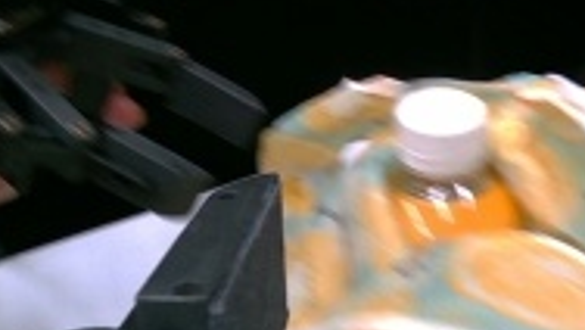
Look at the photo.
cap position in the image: [440, 132]
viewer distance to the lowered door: Not in this picture.
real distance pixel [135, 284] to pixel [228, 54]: 33 inches.
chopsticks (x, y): Not visible.
